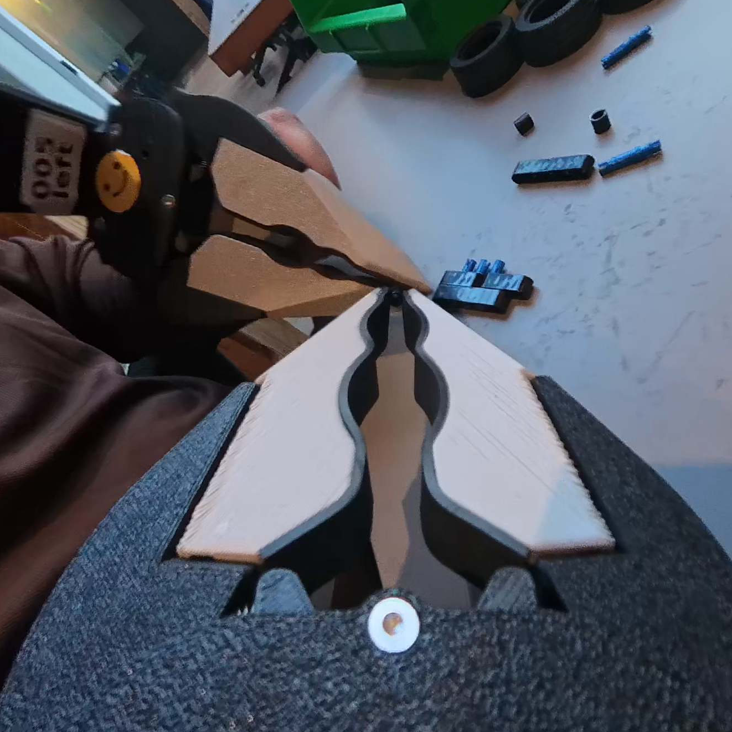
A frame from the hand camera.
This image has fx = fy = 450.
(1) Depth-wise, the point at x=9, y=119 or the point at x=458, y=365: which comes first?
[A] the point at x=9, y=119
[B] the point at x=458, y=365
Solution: B
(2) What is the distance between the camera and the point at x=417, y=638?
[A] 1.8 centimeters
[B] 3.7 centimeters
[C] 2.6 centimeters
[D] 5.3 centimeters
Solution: D
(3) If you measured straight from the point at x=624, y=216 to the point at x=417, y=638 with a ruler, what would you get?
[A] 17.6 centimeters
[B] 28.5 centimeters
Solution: A
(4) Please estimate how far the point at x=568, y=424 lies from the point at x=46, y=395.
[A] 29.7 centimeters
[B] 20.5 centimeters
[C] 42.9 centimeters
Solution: A
